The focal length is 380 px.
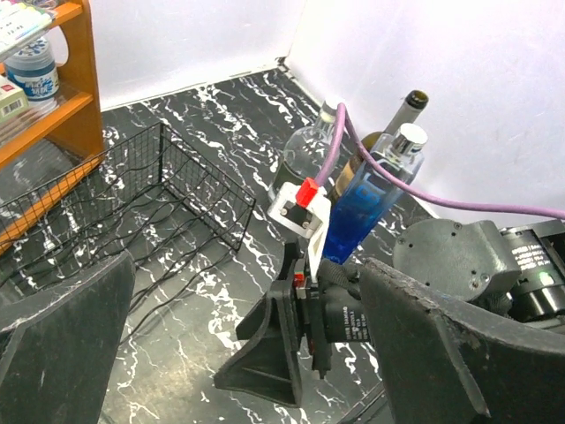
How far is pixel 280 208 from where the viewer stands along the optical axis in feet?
1.007

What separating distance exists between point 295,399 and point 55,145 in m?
0.627

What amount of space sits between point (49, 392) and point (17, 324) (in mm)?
21

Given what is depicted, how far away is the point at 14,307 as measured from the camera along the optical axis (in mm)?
86

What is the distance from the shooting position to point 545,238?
0.301 meters

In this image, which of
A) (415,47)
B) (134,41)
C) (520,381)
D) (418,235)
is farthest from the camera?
(415,47)

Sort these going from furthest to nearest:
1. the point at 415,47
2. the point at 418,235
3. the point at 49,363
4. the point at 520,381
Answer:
1. the point at 415,47
2. the point at 418,235
3. the point at 49,363
4. the point at 520,381

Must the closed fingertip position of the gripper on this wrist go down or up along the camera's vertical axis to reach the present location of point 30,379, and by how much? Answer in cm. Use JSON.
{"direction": "down", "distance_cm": 1.7}

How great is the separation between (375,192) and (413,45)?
1.485 feet

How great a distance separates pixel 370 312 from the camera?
138 mm

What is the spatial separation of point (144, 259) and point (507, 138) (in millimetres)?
670

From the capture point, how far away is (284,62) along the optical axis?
1.039m

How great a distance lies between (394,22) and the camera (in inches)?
31.32

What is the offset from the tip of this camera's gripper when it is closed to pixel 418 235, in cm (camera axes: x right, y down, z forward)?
(10.1, -0.4, 10.2)

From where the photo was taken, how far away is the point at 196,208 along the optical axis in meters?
0.677

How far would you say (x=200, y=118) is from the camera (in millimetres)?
819

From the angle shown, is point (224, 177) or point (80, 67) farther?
point (224, 177)

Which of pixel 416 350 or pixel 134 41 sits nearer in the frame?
pixel 416 350

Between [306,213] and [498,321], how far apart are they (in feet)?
0.679

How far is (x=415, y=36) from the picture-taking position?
773 mm

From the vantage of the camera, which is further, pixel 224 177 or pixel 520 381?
pixel 224 177

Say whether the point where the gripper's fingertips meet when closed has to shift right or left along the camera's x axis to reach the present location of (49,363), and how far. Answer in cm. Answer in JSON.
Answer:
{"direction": "left", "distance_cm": 4.0}

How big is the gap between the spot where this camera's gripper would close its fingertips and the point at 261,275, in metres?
0.496

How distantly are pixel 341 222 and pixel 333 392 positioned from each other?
248 millimetres

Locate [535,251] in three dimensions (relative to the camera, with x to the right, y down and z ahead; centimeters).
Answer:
(18.4, 2.9, 29.3)

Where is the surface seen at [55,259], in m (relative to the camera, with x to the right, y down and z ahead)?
(-0.342, 0.071, 0.545)

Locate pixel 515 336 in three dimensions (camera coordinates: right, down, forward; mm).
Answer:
(43, 23, 74)
